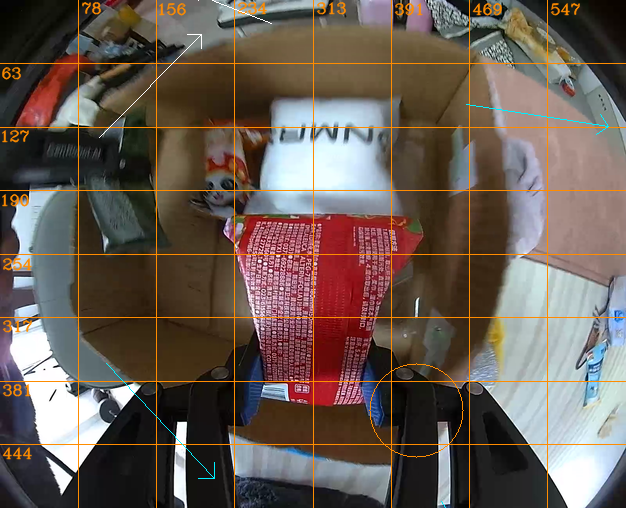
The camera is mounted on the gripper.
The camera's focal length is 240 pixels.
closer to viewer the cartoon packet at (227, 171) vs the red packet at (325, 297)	red packet
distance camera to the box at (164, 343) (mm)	202
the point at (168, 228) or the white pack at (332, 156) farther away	point at (168, 228)
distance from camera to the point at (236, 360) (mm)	85
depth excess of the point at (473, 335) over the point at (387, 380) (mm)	25
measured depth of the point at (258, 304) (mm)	88
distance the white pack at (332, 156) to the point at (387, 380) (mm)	127
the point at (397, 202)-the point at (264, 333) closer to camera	point at (264, 333)
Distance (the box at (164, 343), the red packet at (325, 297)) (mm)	205
